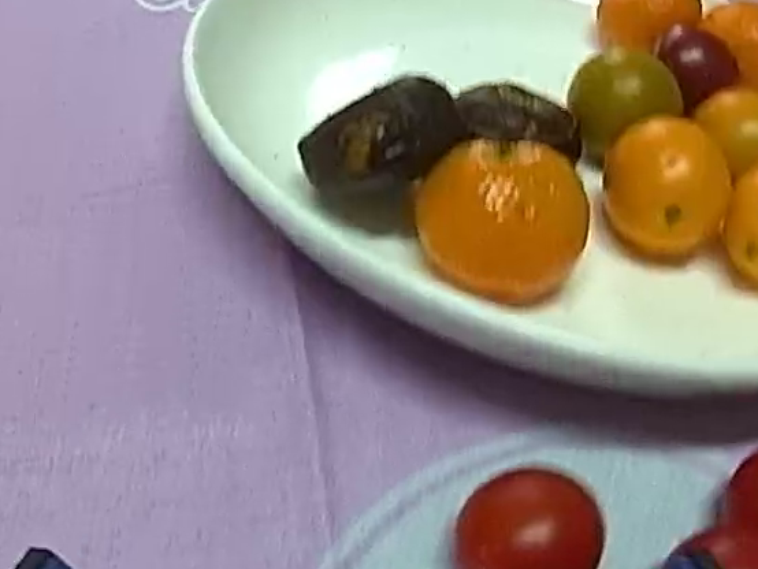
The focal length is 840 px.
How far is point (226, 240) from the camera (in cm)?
22.7
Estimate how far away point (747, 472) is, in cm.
17.0
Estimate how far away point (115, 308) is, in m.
0.207
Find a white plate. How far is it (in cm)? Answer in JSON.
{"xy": [314, 26], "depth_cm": 29.3}
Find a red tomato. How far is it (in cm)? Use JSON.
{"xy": [527, 532], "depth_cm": 15.2}
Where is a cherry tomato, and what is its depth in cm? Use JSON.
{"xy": [747, 557], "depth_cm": 14.9}
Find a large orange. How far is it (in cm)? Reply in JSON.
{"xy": [504, 211], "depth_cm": 19.6}
